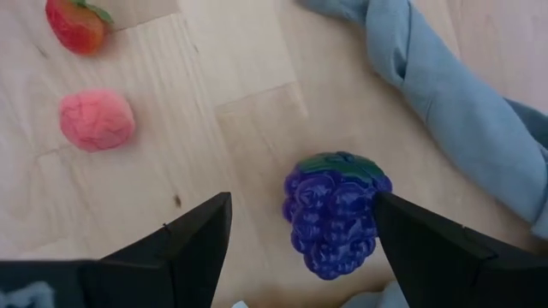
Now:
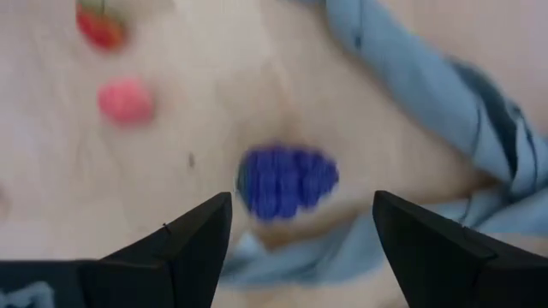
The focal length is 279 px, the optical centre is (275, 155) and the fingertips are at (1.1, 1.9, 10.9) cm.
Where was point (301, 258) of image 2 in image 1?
out of view
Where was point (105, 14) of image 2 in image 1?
[87, 6]
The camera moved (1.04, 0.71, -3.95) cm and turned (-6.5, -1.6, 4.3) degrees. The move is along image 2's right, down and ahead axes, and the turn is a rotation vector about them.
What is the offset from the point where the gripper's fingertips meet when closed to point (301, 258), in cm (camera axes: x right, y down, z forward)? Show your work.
Match in image 1: out of view, so can't triangulate
Estimated depth ≈ 18.0 cm
Right of the camera = (x - centre x) × depth / focal length = (301 - 275) × 18.0 / 279 = 1.7 cm
Down from the camera = (y - centre y) × depth / focal length = (258 - 155) × 18.0 / 279 = 6.6 cm
From the fingertips = (right, down, depth) - fingertips = (1.7, 6.6, 18.0) - (1.1, 1.9, 10.9) = (0.6, 4.7, 7.1) cm
If I closed now, would that point be between the fingertips? no
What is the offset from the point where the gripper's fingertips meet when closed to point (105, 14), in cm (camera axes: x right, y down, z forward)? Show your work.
Match in image 1: (87, 6)
Lens distortion: small
With the camera's turn undone = (87, 6) rotated by (6.5, 1.6, -4.3) degrees = (74, -19)
Shift in y = -19 - 14 = -33 px
Pixels from centre = -19 - 155 = -174 px
Depth = (focal length × move down - pixels from centre × move ahead) / shift = (279 × 0.71 - (-174) × (-3.95)) / (-33) = (198.09 - 687.3) / (-33) = -489.21 / (-33) = 14.8 cm
Right of the camera = (x - centre x) × depth / focal length = (105 - 275) × 14.8 / 279 = -9.0 cm
Down from the camera = (y - centre y) × depth / focal length = (14 - 155) × 14.8 / 279 = -7.5 cm
From the fingertips = (right, down, depth) - fingertips = (-9.0, -7.5, 14.8) - (1.1, 1.9, 10.9) = (-10.1, -9.4, 3.9) cm
If I closed now, would that point be between the fingertips? no
